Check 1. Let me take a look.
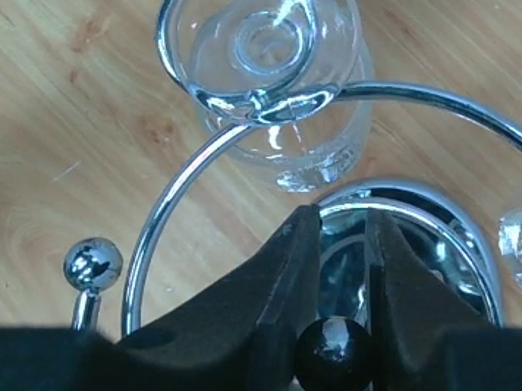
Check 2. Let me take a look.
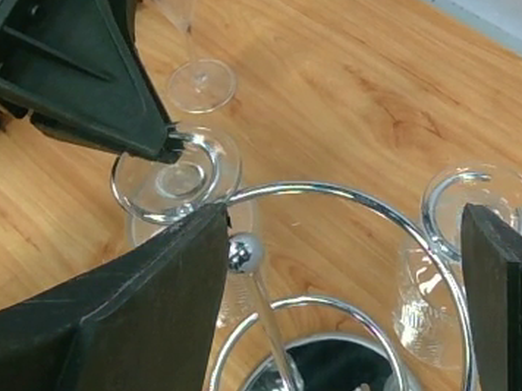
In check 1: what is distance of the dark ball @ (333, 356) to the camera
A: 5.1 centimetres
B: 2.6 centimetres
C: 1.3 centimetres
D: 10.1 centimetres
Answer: D
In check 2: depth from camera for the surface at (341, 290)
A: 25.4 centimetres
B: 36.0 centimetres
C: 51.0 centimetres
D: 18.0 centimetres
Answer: C
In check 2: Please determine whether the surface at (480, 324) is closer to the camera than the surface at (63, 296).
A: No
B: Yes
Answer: A
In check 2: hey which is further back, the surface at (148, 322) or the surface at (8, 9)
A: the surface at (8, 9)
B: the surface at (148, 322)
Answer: A
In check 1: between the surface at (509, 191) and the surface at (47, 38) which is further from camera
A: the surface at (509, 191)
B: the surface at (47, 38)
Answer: B
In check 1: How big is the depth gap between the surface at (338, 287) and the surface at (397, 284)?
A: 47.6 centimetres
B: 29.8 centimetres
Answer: B
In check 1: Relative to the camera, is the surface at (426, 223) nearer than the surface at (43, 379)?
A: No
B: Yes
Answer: A
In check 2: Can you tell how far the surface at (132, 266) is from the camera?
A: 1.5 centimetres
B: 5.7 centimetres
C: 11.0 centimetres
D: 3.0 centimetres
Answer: C
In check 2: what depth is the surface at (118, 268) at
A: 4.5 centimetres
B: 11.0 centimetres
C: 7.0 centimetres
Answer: B
